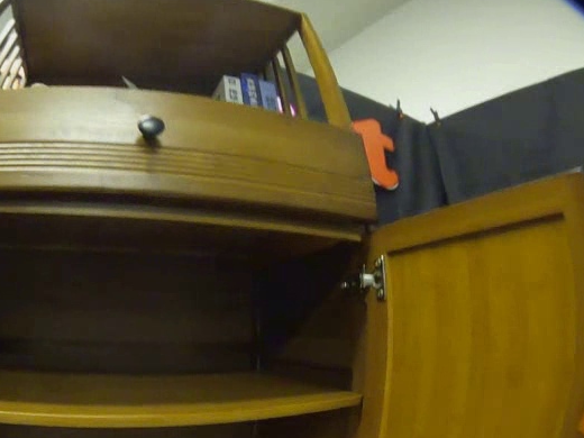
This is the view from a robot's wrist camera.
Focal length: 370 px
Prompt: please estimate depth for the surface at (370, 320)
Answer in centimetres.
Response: Roughly 39.5 centimetres from the viewpoint.

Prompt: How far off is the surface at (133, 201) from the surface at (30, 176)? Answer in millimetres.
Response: Around 97 millimetres, point to point.

